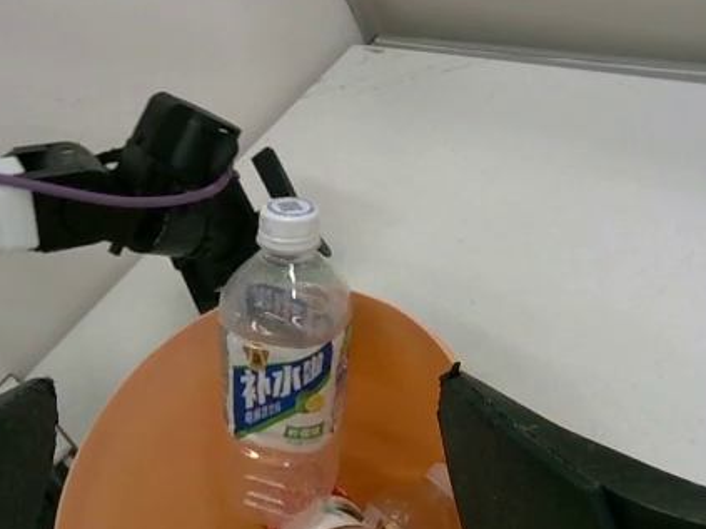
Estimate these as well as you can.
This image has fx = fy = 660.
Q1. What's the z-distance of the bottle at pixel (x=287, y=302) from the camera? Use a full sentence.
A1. Seen from the camera, the bottle at pixel (x=287, y=302) lies at a depth of 33.3 centimeters.

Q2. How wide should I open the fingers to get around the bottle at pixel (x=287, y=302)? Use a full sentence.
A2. From the image, the width of the bottle at pixel (x=287, y=302) is estimated at 6.5 centimeters.

